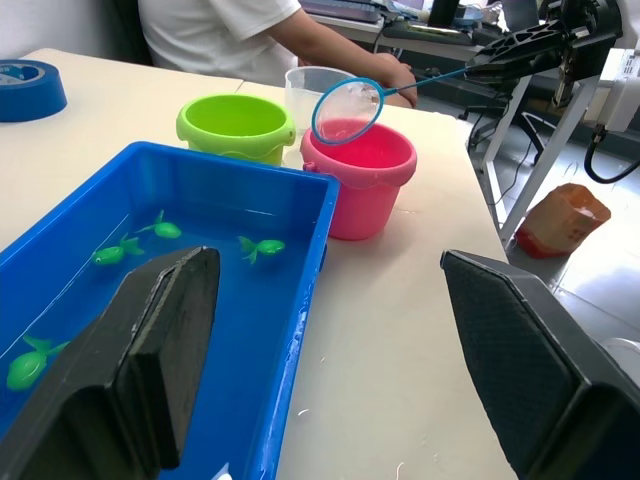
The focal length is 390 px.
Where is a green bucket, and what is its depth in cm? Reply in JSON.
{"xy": [245, 127], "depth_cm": 42.8}
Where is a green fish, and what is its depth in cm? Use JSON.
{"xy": [25, 369], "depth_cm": 22.0}
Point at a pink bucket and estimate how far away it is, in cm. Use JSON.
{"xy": [367, 209], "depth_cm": 35.3}
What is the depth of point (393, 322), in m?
0.31
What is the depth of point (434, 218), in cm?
43.3
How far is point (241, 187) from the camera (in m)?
0.34
